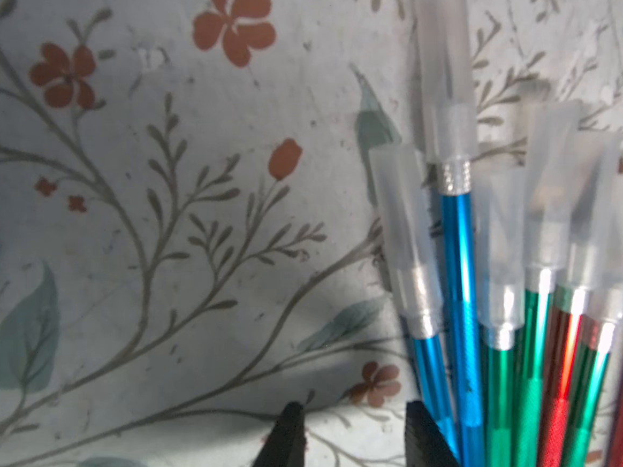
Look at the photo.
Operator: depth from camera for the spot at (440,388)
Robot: ~102 mm
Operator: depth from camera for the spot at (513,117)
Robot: ~87 mm
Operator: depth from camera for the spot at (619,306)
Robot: ~95 mm
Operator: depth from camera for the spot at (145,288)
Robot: ~92 mm
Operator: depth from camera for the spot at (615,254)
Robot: ~90 mm
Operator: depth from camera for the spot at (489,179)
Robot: ~91 mm
